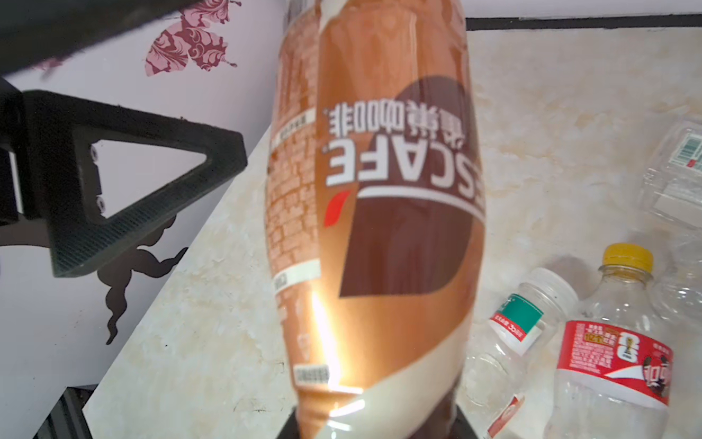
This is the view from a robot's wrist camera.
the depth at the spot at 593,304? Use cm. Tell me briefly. Roughly 23.3 centimetres.
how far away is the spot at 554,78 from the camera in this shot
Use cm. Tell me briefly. Roughly 38.0 centimetres.
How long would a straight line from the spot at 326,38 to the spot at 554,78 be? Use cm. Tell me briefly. That's roughly 39.3 centimetres.
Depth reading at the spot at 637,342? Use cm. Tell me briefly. Its depth is about 20.1 centimetres.
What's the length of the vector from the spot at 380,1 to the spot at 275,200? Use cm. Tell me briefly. About 4.9 centimetres, straight-line.
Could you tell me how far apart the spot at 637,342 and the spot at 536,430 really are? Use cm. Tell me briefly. ~10.2 centimetres
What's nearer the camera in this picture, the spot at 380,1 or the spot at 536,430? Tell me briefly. It looks like the spot at 380,1 is nearer.
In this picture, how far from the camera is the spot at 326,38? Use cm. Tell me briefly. Depth: 8.2 centimetres.
